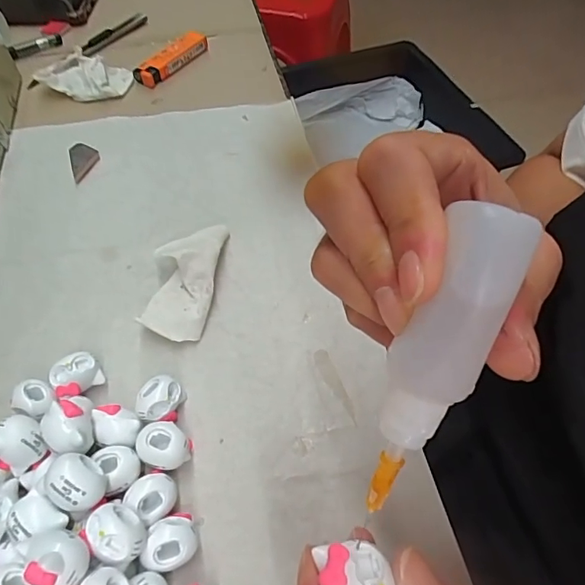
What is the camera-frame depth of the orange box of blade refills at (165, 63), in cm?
43.8
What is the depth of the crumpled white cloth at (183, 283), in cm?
29.0
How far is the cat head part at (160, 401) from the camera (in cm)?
24.9
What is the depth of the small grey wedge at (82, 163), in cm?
36.2
